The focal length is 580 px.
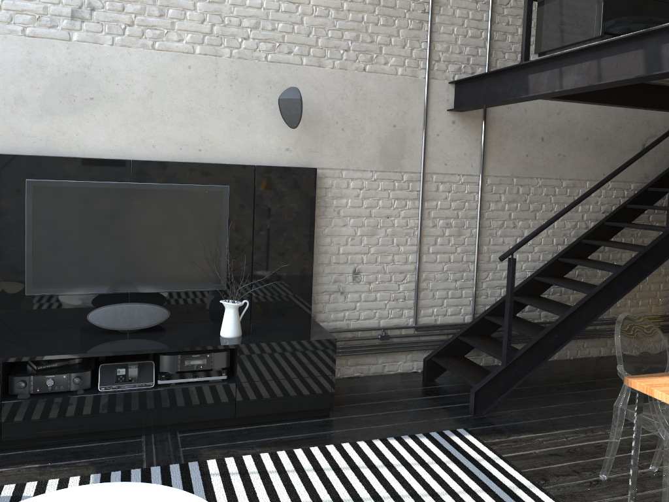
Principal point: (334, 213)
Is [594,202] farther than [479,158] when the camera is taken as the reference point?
Yes

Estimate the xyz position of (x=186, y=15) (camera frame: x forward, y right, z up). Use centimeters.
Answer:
(417, -107, 143)

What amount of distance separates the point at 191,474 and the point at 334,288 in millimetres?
1913

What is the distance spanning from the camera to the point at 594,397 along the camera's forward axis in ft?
15.0

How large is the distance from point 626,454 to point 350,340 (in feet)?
6.86

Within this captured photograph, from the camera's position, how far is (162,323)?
4.18 m

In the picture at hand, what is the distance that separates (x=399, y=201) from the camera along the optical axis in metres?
4.84

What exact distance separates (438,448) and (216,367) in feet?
4.92

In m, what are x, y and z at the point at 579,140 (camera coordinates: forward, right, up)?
(5.40, 2.29, 0.68)

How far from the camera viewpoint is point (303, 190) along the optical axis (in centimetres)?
446

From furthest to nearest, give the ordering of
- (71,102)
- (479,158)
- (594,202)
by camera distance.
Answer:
(594,202) → (479,158) → (71,102)

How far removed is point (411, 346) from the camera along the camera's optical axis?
4937mm

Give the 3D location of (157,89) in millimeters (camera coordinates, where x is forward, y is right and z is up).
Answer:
(4131, -1267, 882)

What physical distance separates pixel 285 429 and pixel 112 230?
69.9 inches

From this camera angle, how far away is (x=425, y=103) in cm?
482

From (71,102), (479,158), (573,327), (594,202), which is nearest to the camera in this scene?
(71,102)

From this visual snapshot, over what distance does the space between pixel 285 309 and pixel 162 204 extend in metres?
1.23

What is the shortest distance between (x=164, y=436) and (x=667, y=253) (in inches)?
158

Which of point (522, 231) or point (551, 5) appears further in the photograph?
point (522, 231)

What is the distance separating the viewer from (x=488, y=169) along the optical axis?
16.7 ft

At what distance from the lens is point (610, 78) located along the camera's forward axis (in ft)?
10.9

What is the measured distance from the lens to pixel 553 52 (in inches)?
151

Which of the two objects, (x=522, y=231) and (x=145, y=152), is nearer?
(x=145, y=152)
